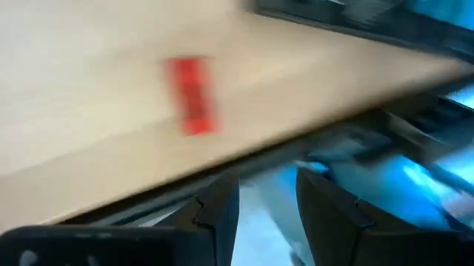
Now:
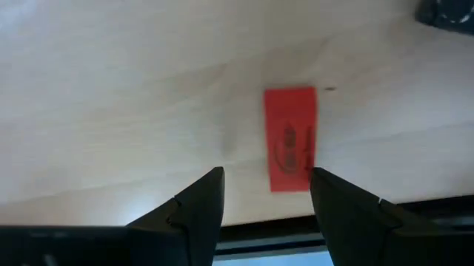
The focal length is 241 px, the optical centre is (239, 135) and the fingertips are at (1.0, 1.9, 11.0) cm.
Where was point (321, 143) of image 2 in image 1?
[218, 94]
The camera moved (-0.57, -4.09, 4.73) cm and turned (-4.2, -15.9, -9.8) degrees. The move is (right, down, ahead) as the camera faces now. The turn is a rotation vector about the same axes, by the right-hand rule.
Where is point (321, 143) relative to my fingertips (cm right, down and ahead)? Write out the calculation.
Match in image 1: (218, 94)
Lens distortion: small
Without the rotation = (218, 94) rotated by (4.2, 15.9, 9.8) degrees = (295, 77)
Disparity in y = 77 - 143 = -66 px
Pixels from centre = 77 - 135 = -58 px
Depth = (focal length * move down - pixels from centre * move ahead) / disparity = (241 * (-4.09) - (-58) * 4.73) / (-66) = (-985.69 - (-274.34)) / (-66) = -711.35 / (-66) = 10.8 cm
Right of the camera = (x - centre x) * depth / focal length = (321 - 239) * 10.8 / 241 = 3.7 cm
Down from the camera = (y - centre y) * depth / focal length = (143 - 135) * 10.8 / 241 = 0.4 cm
Offset = (right, down, depth) - fingertips = (3.7, 0.4, 10.8) - (1.0, 1.9, 11.0) = (2.7, -1.5, -0.2) cm
Between the fingers? maybe
